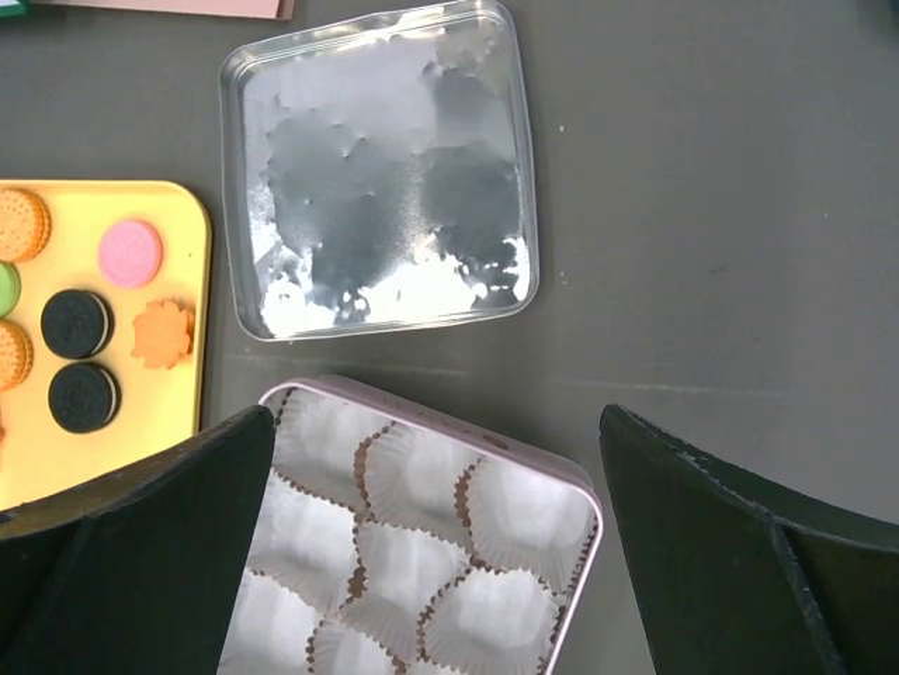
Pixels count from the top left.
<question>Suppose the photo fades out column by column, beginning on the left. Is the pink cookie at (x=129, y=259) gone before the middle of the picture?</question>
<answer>Yes.</answer>
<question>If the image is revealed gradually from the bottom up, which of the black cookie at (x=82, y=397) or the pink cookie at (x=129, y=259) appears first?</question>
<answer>The black cookie.</answer>
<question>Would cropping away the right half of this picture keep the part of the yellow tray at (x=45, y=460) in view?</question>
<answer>Yes.</answer>
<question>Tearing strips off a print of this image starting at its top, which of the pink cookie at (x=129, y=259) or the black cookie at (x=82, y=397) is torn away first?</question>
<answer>The pink cookie.</answer>
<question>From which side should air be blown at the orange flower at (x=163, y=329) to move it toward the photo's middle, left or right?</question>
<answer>Left.</answer>
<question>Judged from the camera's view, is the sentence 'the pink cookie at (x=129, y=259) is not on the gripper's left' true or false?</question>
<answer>False.</answer>
